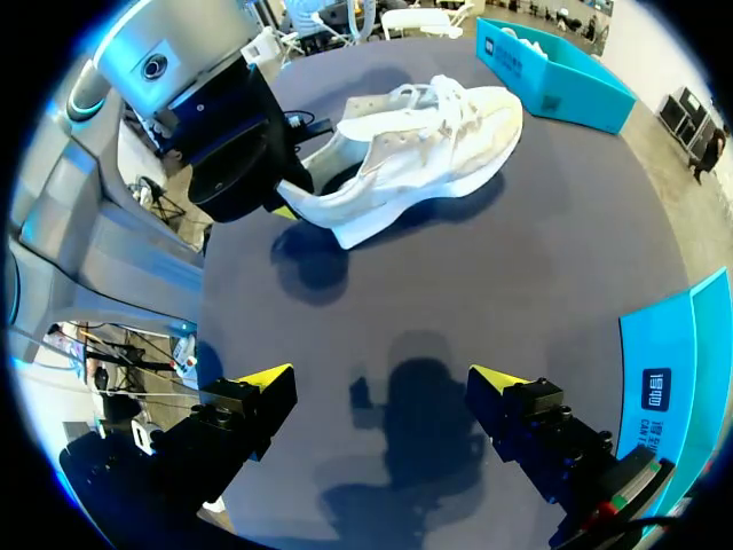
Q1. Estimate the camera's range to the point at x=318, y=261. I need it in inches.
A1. Approx. 11.9 in

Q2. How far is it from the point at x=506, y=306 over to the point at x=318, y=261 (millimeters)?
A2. Approx. 237 mm

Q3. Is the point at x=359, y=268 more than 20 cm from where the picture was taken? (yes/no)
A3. Yes

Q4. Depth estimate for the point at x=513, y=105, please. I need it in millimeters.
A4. Approx. 188 mm

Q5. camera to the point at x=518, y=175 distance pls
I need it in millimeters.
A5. Approx. 295 mm

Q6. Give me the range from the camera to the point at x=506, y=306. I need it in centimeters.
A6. Approx. 25.0 cm

